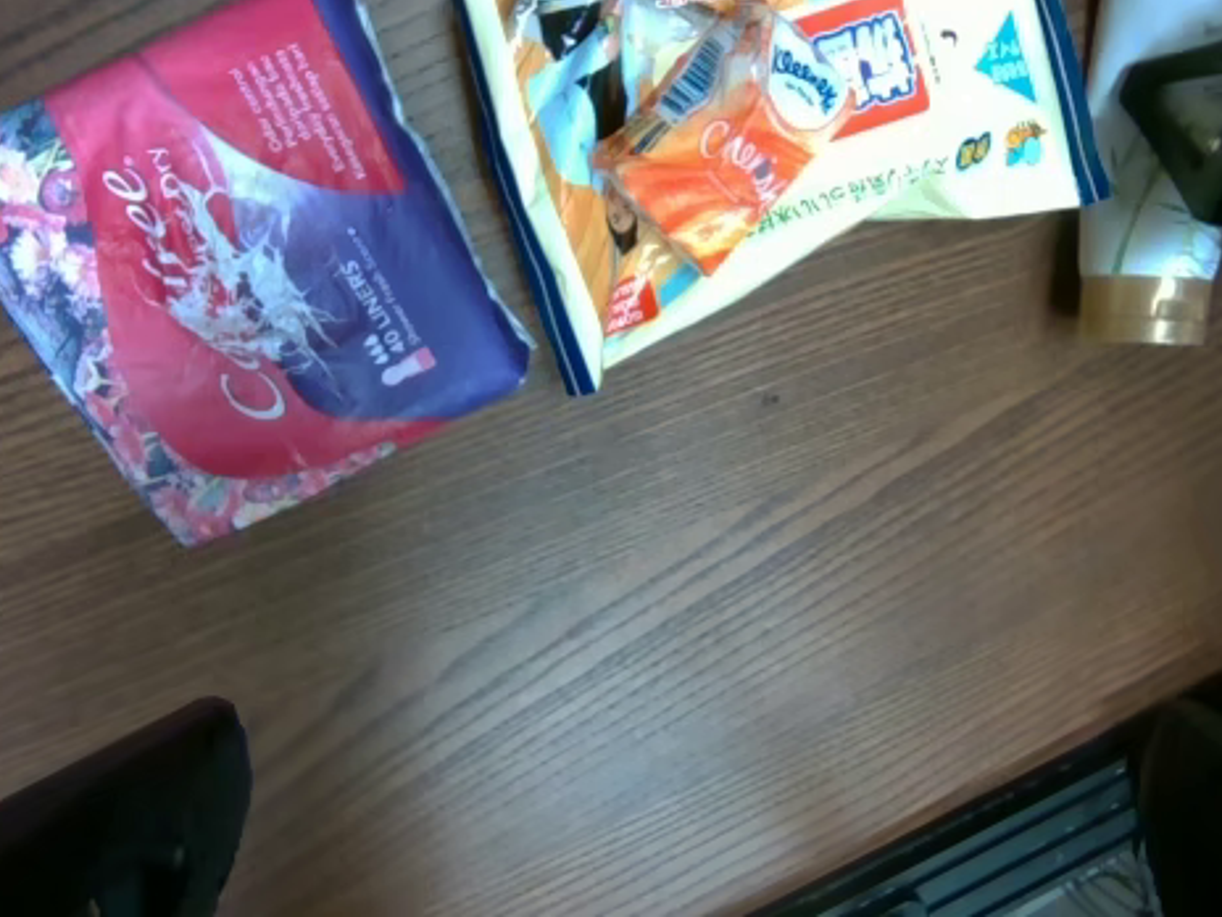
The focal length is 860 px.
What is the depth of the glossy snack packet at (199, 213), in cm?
23.0
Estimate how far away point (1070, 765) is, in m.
0.445
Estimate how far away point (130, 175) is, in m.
0.227
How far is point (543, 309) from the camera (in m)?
0.303
